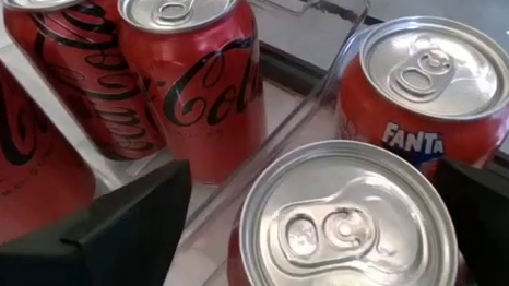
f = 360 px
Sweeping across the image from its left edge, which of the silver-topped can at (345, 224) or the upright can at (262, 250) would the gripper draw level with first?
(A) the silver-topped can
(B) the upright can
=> (B) the upright can
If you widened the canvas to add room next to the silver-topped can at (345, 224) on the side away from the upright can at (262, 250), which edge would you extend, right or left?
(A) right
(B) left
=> (A) right
